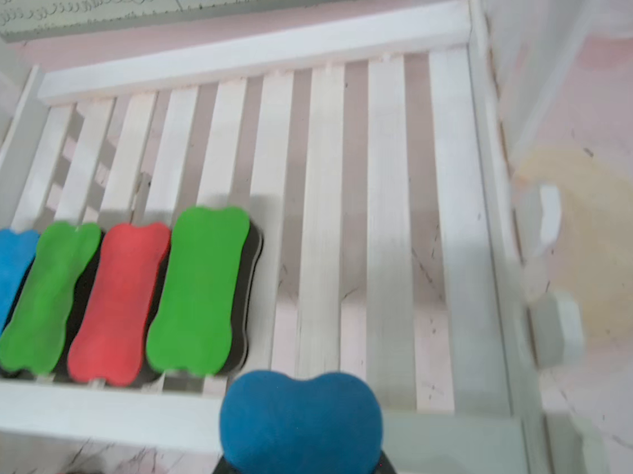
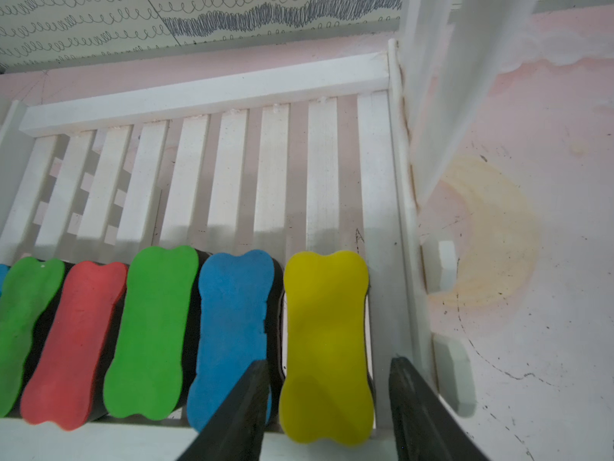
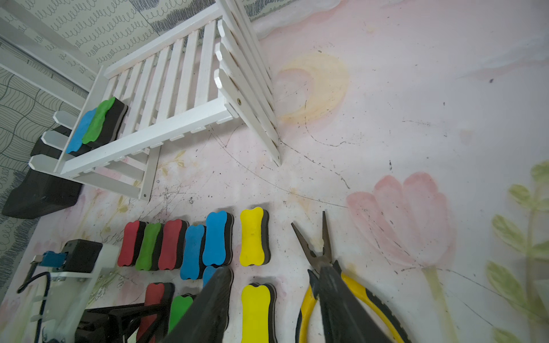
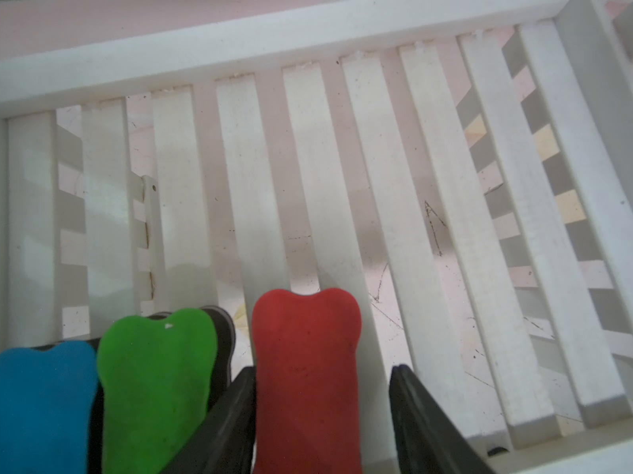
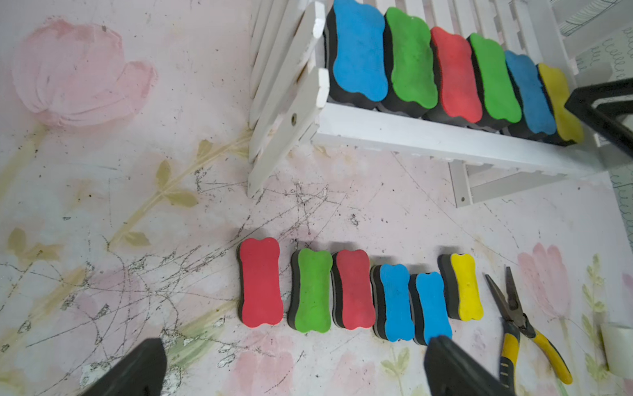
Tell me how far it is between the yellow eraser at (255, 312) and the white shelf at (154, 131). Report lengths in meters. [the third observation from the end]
about 0.229 metres
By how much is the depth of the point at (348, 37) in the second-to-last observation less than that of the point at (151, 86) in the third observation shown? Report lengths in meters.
0.166 metres
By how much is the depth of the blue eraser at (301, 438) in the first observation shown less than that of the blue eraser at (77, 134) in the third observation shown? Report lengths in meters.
0.196 metres
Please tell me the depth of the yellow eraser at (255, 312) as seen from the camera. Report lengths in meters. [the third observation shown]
about 0.225 metres
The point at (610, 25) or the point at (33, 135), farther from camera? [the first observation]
the point at (610, 25)
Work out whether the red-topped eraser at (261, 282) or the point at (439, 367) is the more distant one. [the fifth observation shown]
the red-topped eraser at (261, 282)
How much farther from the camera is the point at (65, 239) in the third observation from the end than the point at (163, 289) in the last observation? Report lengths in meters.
0.225 metres
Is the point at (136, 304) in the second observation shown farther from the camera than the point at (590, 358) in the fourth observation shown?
yes
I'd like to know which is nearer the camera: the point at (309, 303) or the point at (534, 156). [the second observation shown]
the point at (309, 303)
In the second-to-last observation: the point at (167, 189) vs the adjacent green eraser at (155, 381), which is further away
the point at (167, 189)
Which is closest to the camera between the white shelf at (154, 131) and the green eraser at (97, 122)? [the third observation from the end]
the white shelf
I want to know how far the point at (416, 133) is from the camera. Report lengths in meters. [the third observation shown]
about 0.252 metres
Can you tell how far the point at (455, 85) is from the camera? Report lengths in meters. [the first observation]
about 0.198 metres
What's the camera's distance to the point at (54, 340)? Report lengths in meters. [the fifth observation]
about 0.191 metres
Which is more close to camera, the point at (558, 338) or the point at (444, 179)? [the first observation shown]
the point at (558, 338)
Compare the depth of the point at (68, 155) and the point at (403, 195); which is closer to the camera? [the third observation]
the point at (403, 195)
